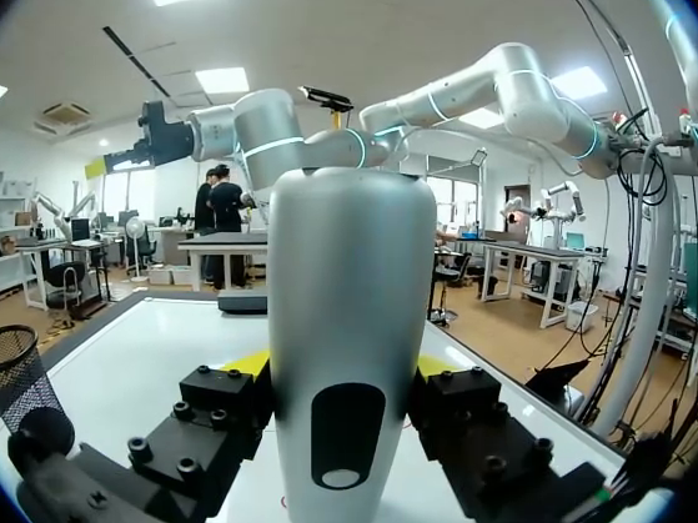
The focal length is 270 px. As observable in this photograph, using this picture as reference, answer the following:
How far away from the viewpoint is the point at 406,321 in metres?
0.08

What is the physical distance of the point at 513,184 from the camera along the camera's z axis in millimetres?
5244

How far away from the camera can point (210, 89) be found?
2.47 meters

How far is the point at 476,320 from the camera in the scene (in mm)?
2452

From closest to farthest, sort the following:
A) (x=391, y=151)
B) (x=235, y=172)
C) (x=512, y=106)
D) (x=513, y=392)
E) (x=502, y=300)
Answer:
(x=513, y=392) < (x=512, y=106) < (x=391, y=151) < (x=502, y=300) < (x=235, y=172)

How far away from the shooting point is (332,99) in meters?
1.32

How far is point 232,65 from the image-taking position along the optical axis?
2081 mm

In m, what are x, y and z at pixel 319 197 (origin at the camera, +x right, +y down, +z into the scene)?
(-0.008, -0.017, 0.069)

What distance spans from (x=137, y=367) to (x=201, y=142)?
35.1cm

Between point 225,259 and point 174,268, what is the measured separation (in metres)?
1.43

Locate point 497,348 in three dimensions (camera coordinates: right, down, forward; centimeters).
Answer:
(120.0, 70.8, 180.7)

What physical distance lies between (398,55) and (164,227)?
12.688ft

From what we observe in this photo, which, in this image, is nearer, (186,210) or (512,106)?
(512,106)

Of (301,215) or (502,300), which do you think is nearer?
(301,215)

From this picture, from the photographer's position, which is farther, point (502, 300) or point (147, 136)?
point (502, 300)

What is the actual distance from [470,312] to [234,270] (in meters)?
2.85

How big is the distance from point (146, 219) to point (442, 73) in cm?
589.5

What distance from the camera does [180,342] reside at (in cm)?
31.6

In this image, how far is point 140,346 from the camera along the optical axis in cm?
27.6

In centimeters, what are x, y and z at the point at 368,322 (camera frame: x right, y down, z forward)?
(0.6, 1.8, 7.4)

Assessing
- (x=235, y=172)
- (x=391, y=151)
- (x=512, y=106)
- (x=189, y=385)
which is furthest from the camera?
(x=235, y=172)

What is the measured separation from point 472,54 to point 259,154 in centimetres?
267.1

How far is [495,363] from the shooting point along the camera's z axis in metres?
1.59
